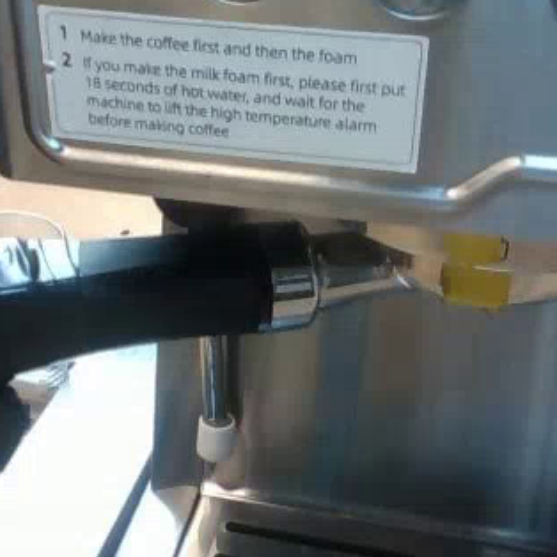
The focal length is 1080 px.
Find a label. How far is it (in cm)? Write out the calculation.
Pixel: (236, 86)
Opposite edges: (45, 74), (423, 106)
Size in the image = sqrt((423 - 45)^2 + (106 - 74)^2) = 379 px
Actual size ≈ 6.9 cm
Distance = focal length * actual size / size in the image = 1080 * 6.9 / 379 = 19.7 cm
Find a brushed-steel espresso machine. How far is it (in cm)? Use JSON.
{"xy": [387, 15], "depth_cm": 18.2}
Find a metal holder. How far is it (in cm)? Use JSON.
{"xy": [378, 275], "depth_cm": 26.2}
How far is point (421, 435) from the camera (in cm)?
36.1
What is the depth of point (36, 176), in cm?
21.3
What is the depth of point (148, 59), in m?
0.20
